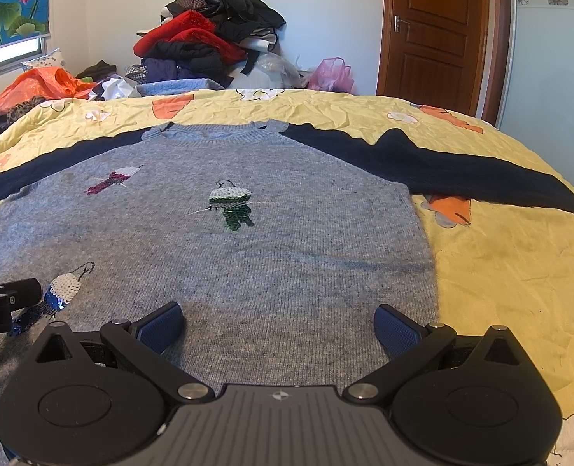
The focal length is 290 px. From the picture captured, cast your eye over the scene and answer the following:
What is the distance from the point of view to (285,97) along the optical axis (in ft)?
1.787

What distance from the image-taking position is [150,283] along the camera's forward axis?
0.520 ft

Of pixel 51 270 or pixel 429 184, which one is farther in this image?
pixel 429 184

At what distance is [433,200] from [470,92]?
8.289ft

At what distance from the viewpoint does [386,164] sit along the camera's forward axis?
0.286m

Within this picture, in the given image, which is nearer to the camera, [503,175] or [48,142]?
[503,175]

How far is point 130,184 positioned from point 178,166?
0.186 ft

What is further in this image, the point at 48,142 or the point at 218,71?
the point at 218,71

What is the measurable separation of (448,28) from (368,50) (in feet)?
2.462

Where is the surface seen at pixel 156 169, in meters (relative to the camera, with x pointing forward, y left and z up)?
(0.287, 0.141, 0.069)

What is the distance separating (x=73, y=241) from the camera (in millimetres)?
186

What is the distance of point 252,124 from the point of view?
1.321 ft

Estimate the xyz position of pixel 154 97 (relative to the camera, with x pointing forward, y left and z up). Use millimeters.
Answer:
(592, 313, 328)

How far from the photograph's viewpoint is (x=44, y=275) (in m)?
0.154

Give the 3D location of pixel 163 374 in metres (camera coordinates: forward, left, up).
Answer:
(0.061, 0.030, -0.034)

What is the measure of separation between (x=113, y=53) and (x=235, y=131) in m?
2.750

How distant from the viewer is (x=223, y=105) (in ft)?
1.650

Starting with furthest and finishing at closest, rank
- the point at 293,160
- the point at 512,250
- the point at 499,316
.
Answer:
the point at 293,160 → the point at 512,250 → the point at 499,316

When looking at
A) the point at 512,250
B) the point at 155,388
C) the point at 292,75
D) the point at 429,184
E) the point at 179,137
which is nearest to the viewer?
the point at 155,388

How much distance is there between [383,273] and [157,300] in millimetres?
135

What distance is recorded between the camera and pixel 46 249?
0.577 feet

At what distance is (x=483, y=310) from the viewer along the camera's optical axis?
14.7cm

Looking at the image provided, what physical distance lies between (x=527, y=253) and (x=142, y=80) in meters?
1.822
